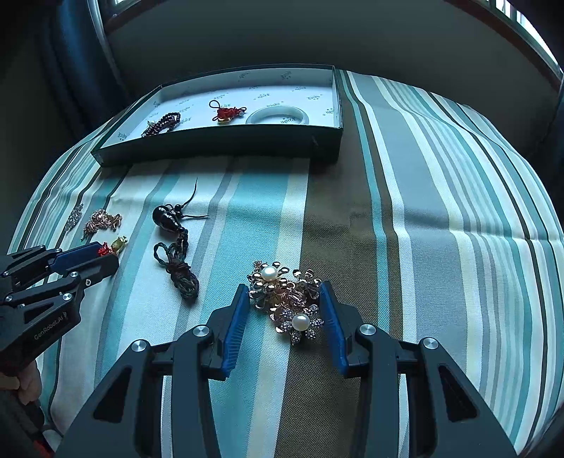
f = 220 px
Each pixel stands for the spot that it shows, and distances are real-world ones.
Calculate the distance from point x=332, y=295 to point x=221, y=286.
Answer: 2.8 inches.
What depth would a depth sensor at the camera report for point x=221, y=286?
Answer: 5.2 inches.
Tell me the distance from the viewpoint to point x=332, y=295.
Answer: 4.0 inches.
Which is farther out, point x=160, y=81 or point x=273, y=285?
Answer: Point x=160, y=81.
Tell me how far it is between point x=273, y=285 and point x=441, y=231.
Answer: 5.4 inches.
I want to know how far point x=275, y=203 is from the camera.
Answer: 6.4 inches.
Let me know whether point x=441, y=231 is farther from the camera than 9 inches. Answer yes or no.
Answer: No.
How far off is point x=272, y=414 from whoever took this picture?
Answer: 3.6 inches.
